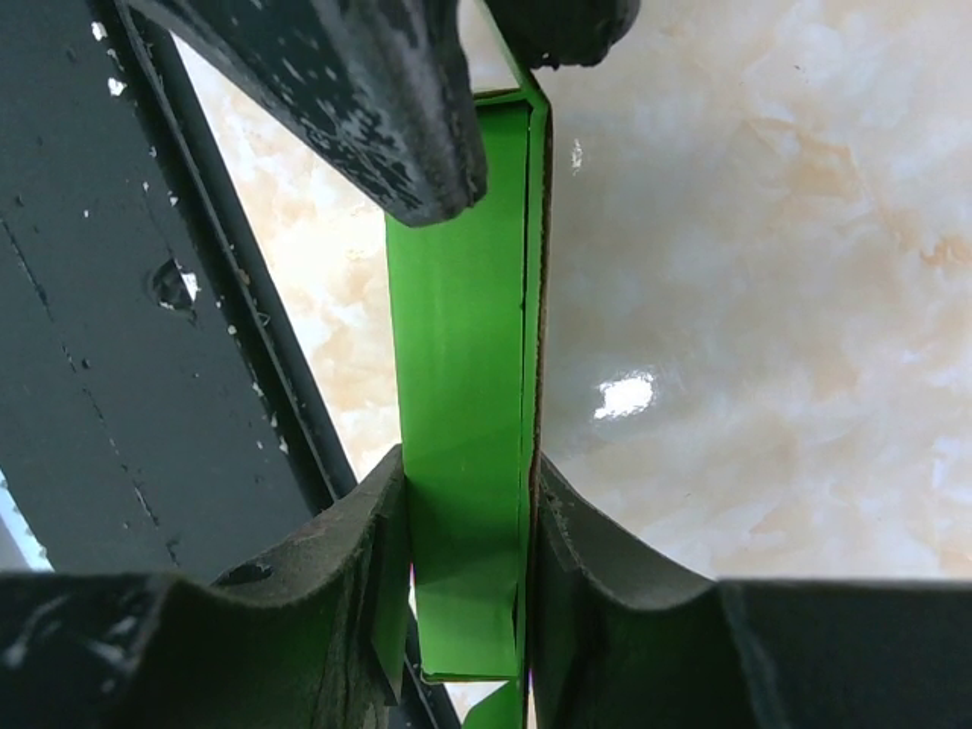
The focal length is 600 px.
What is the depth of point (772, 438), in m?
0.200
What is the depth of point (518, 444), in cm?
11.1
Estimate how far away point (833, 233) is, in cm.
18.1
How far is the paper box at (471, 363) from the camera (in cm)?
10.8
